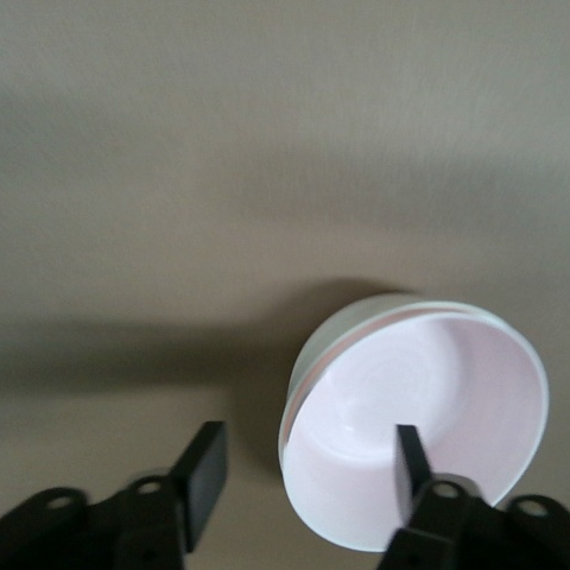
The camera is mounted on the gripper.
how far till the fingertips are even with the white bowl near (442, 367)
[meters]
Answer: around 0.066 meters
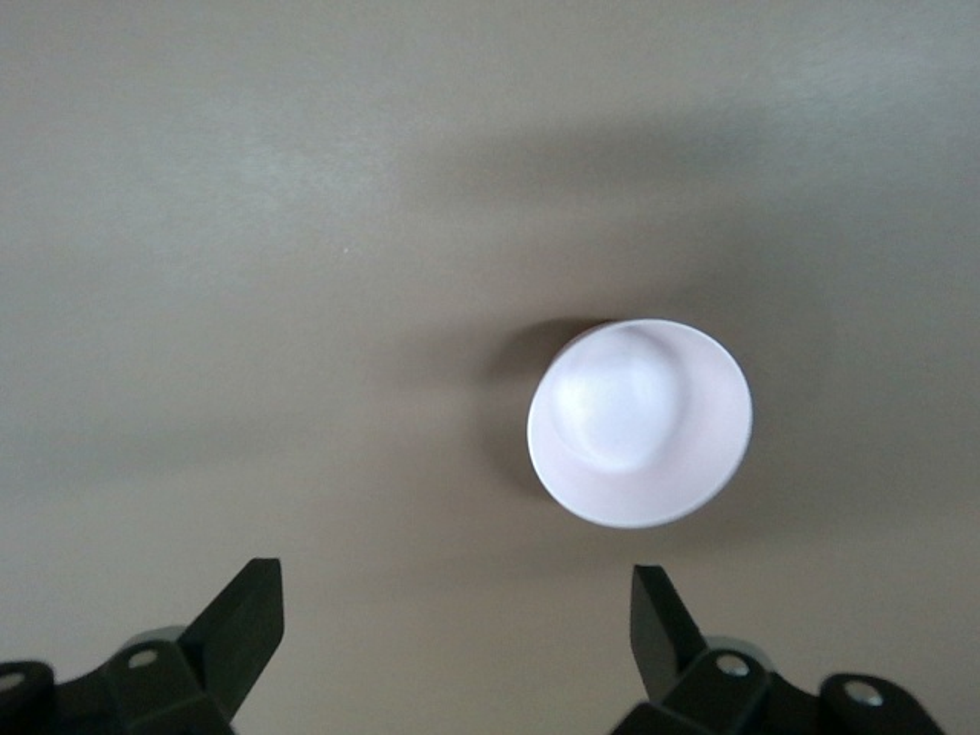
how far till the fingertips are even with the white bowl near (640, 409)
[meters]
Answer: around 0.195 meters
